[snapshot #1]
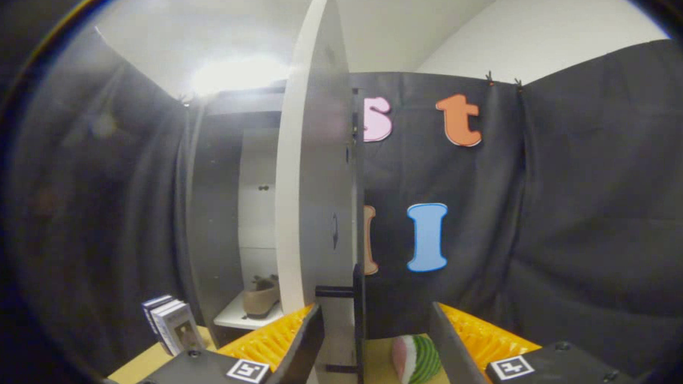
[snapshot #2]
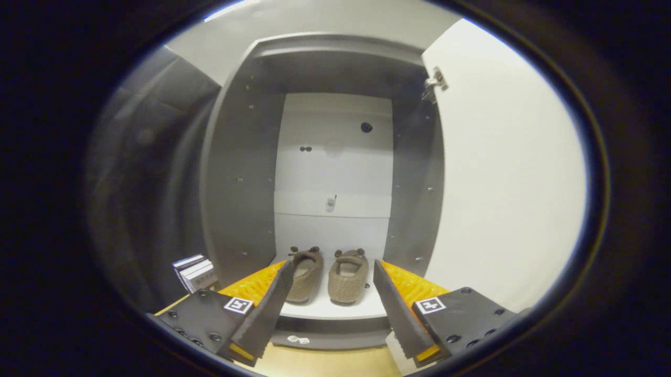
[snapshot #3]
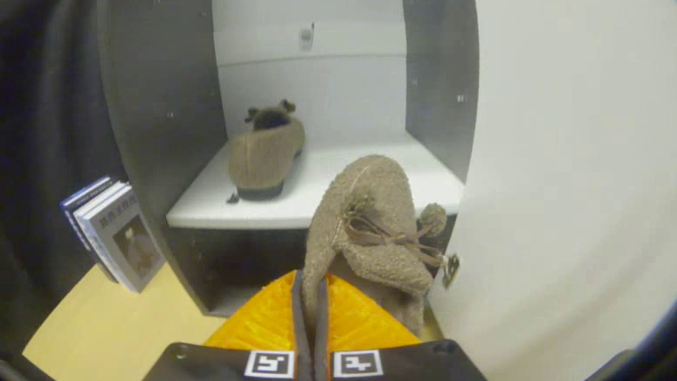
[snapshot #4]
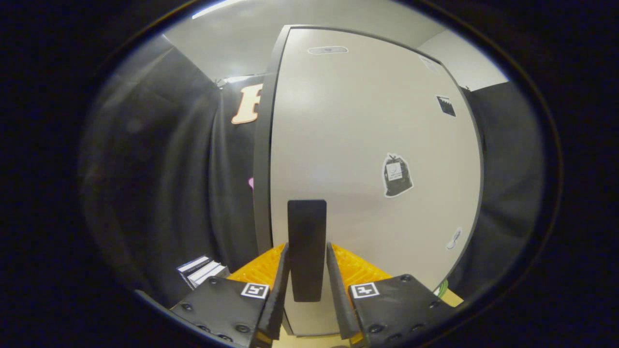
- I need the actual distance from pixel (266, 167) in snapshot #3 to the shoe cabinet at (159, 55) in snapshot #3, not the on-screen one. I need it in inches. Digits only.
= 8.1
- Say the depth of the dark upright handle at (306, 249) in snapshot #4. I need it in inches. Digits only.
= 4.8
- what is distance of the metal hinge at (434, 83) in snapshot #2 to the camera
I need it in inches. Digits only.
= 9.2
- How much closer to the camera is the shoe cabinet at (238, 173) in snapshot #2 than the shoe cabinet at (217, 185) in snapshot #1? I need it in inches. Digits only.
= 14.9
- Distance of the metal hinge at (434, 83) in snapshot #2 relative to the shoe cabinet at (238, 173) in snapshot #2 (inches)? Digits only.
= 17.3
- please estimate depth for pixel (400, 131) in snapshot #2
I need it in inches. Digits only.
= 17.6
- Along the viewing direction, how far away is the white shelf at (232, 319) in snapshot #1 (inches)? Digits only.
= 20.3
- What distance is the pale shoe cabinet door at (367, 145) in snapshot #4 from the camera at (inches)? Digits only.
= 6.2
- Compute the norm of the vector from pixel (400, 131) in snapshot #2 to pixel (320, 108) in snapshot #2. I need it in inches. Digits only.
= 10.6
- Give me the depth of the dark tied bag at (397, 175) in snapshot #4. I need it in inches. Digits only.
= 6.2
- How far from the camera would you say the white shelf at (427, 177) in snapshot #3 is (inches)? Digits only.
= 14.5
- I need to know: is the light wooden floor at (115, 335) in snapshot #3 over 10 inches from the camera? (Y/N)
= Y.
